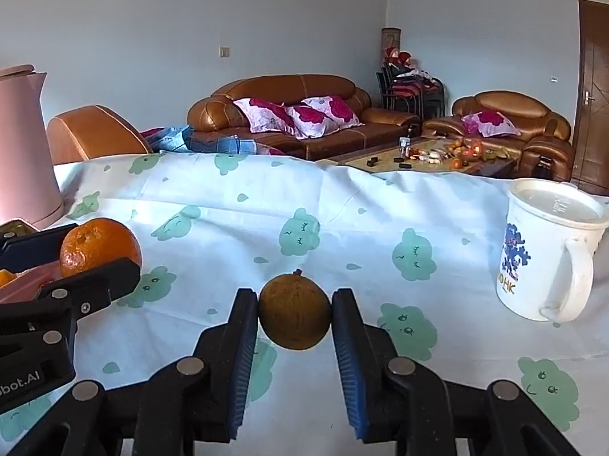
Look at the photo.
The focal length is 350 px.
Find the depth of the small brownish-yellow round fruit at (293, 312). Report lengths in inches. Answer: That's 4.3 in.
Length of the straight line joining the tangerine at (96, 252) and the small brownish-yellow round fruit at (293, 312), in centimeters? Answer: approx 10.4 cm
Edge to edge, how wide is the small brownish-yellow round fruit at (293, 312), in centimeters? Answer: Looks like 2.7 cm.
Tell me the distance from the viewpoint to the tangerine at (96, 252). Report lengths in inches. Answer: Approximately 5.9 in.
